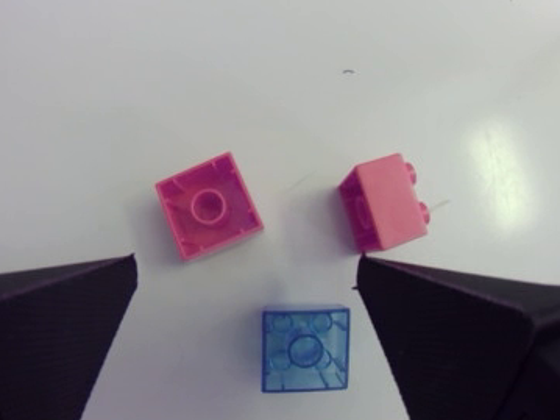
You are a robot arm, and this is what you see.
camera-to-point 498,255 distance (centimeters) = 15.0
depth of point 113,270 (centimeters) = 9.2
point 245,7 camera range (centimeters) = 16.6
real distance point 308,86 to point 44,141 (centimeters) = 13.7
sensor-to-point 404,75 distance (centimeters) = 16.2
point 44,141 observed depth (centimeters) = 15.1
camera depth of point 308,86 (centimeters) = 15.9
